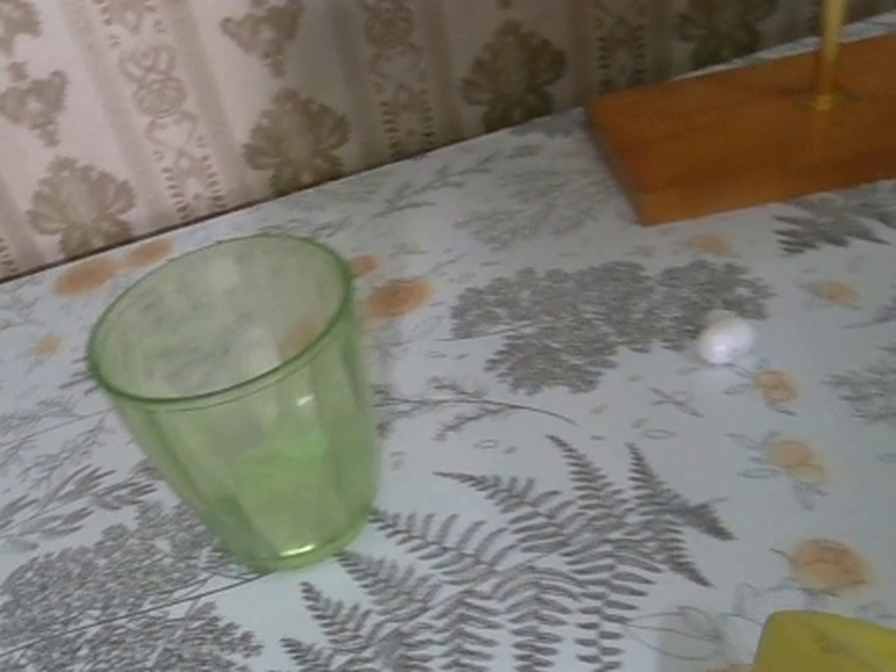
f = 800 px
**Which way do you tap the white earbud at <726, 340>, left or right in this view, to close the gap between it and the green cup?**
Left

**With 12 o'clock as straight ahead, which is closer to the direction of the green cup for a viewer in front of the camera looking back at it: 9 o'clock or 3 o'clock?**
3 o'clock

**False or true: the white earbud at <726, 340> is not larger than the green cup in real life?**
True

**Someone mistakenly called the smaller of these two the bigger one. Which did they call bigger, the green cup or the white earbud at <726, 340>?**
The white earbud

